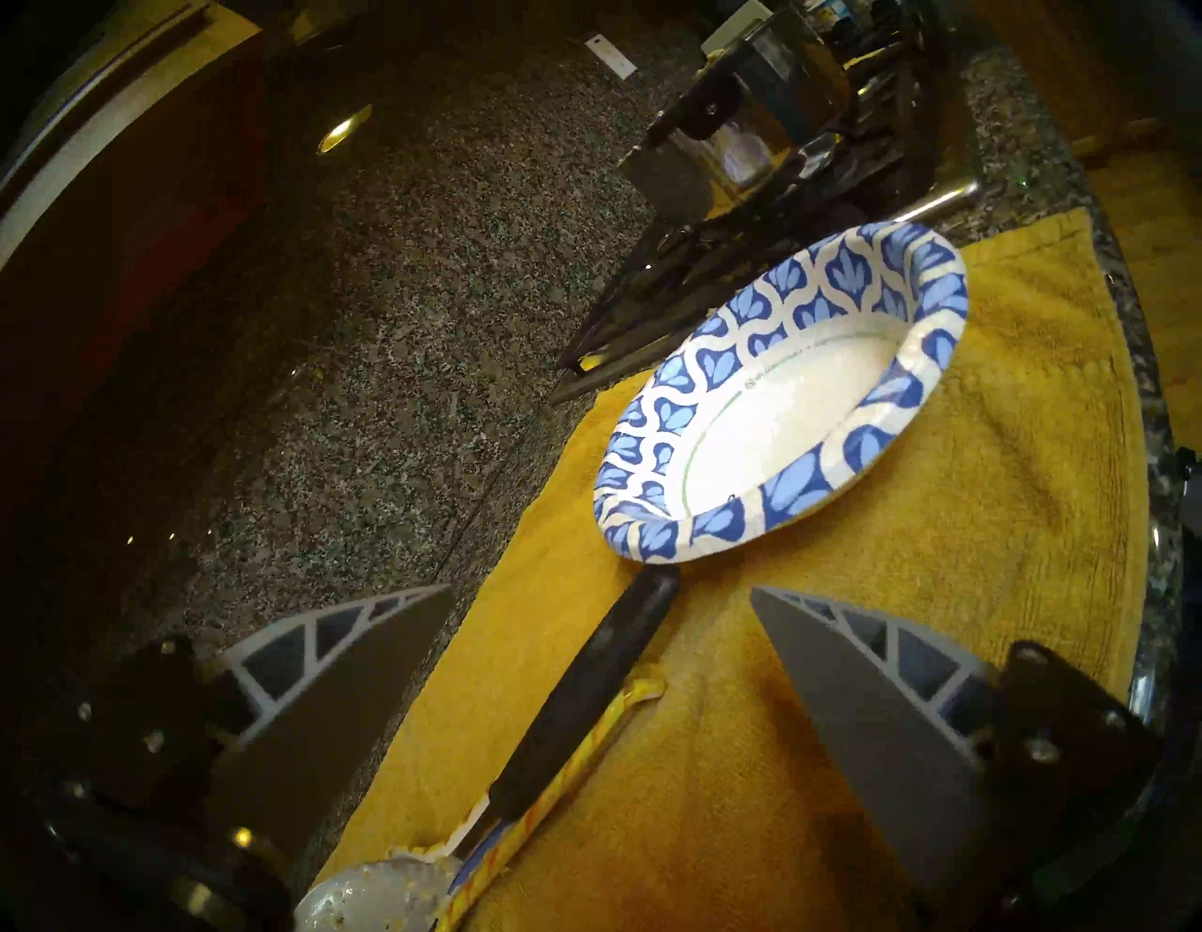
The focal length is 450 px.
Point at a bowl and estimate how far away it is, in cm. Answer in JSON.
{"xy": [803, 376], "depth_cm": 22.2}
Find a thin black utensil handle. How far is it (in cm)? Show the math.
Pixel: (590, 684)
Endpoints: (563, 674), (607, 705)
Size in pixels = sqrt((607 - 563)^2 + (705 - 674)^2) = 54 px
Actual size: about 2.0 cm
Distance = focal length * actual size / size in pixels = 450 * 2.0 / 54 = 16.7 cm
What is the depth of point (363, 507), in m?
0.54
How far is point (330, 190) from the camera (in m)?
0.54
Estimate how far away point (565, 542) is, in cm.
32.3
